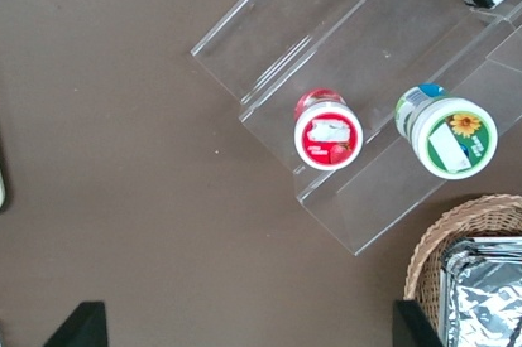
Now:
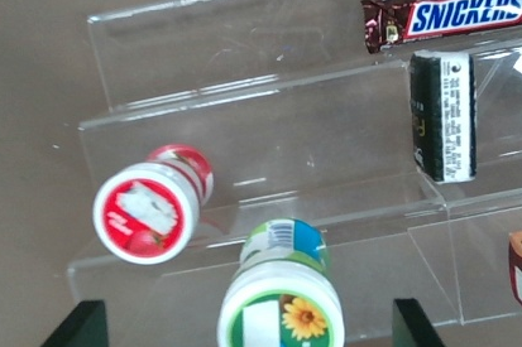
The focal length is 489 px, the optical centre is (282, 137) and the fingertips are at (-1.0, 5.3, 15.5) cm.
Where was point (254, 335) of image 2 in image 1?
[443, 149]
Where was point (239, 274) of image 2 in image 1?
[411, 128]
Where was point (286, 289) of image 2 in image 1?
[445, 114]
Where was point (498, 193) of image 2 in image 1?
out of view
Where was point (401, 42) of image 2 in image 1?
out of view
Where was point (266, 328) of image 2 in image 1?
[447, 142]
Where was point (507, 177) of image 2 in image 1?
out of view
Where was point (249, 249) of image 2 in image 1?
[402, 117]
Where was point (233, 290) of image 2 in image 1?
[416, 135]
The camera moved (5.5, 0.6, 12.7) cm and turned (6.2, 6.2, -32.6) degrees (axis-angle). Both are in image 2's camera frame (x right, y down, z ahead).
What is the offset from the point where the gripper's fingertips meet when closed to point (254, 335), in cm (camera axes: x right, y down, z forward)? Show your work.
In image 1: (443, 149)
Lens distortion: small
With the camera's turn undone = (443, 149) rotated by (-6.2, -6.2, 32.6) degrees = (345, 268)
Shift in x = 345 - 254 = 91 px
Pixels from centre = 345 - 282 = 63 px
Depth = (focal length · move right - pixels from centre · move ahead) / shift = (489 · 5.5 - 63 · 12.7) / 91 = (2689.5 - 800.1) / 91 = 1889.4 / 91 = 20.8 cm
Right of the camera = (x - centre x) · depth / focal length = (254 - 282) · 20.8 / 489 = -1.2 cm
Down from the camera = (y - centre y) · depth / focal length = (335 - 137) · 20.8 / 489 = 8.4 cm
Offset = (right, down, depth) - fingertips = (-1.2, 8.4, 20.8) - (-1.0, 5.3, 15.5) = (-0.2, 3.1, 5.3) cm
Would the fingertips close on that exact spot? no
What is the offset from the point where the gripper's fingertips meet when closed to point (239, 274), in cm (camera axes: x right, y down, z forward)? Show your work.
In image 1: (411, 128)
Lens distortion: small
With the camera's turn undone = (411, 128) rotated by (-6.2, -6.2, 32.6) degrees = (330, 234)
Shift in x = 330 - 239 = 91 px
Pixels from centre = 330 - 282 = 48 px
Depth = (focal length · move right - pixels from centre · move ahead) / shift = (489 · 5.5 - 48 · 12.7) / 91 = (2689.5 - 609.6) / 91 = 2079.9 / 91 = 22.9 cm
Right of the camera = (x - centre x) · depth / focal length = (239 - 282) · 22.9 / 489 = -2.0 cm
Down from the camera = (y - centre y) · depth / focal length = (274 - 137) · 22.9 / 489 = 6.4 cm
Offset = (right, down, depth) - fingertips = (-2.0, 6.4, 22.9) - (-1.0, 5.3, 15.5) = (-1.0, 1.1, 7.4) cm
Would the fingertips close on that exact spot? no
